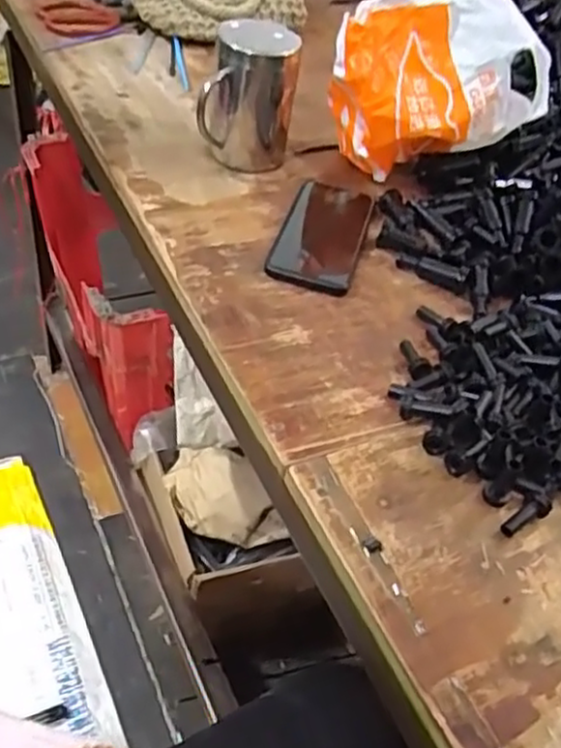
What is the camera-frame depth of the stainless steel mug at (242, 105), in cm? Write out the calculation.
Edge pixels: (260, 18), (234, 171)
Actual span parallel to the image plane ≈ 15.1 cm
Apparent span = √((260 - 234)² + (171 - 18)²) = 155 px
Focal length ≈ 710 px
Distance from the camera = focal length × actual span / apparent span = 710 × 15.1 / 155 = 69.2 cm
